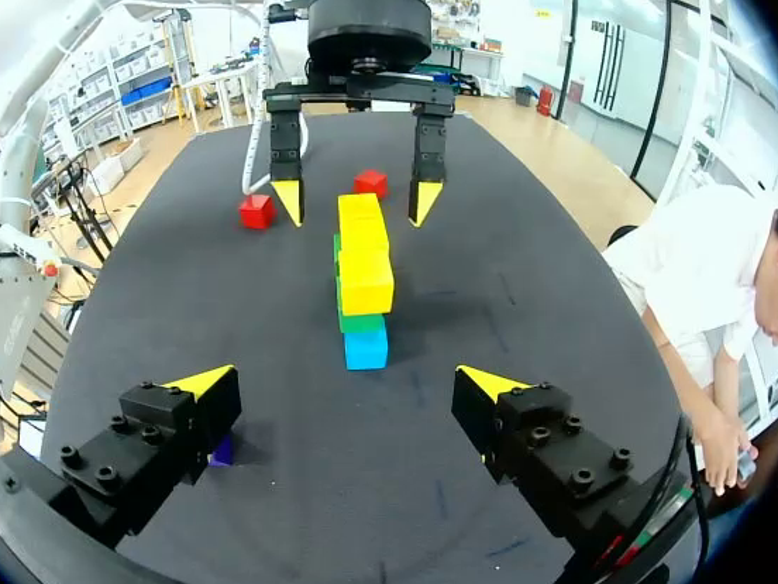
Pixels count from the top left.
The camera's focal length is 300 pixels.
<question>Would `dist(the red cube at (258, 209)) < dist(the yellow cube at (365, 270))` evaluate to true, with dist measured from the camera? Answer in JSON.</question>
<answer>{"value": "no"}</answer>
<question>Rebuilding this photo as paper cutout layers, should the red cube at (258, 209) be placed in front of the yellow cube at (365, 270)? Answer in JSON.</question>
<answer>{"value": "no"}</answer>
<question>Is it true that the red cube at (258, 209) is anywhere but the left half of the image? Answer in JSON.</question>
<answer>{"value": "no"}</answer>
